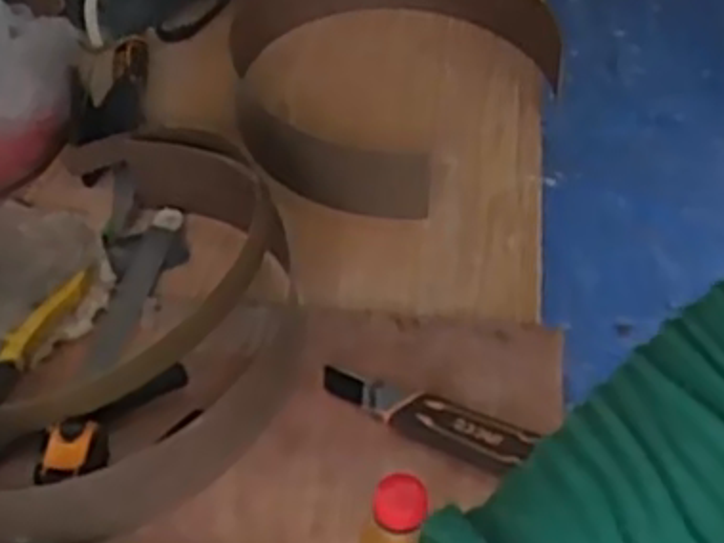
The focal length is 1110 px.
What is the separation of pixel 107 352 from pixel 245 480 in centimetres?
17.0

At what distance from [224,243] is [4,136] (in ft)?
0.70

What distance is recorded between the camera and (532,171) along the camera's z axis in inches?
42.15

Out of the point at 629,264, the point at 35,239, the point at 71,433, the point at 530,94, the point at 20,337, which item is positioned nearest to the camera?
the point at 71,433

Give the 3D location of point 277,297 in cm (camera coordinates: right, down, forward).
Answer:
(-7.2, 2.1, 97.4)

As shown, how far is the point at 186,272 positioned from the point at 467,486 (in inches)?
12.83

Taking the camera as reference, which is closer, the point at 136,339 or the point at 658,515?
the point at 658,515

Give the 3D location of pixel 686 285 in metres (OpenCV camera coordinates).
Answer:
(0.521, 0.022, 1.783)

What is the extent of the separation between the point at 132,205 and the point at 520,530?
78.4 cm

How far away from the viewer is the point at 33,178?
3.431 ft

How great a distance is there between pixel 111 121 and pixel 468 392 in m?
0.47

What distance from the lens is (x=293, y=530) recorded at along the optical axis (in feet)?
2.64

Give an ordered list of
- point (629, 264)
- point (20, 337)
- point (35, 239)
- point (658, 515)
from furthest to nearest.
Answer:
point (629, 264) > point (35, 239) > point (20, 337) > point (658, 515)

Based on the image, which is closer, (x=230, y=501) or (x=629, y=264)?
(x=230, y=501)

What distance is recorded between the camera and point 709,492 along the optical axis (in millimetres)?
339

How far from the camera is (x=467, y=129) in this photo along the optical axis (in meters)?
1.15

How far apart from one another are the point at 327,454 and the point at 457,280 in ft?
0.67

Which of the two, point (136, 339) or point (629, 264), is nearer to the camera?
point (136, 339)

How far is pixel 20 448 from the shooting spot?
848 millimetres

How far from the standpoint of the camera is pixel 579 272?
1.63 metres

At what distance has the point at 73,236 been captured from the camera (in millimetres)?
1011

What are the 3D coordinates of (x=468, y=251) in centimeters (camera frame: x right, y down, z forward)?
(9.3, -1.8, 96.6)

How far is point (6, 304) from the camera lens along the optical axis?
955mm
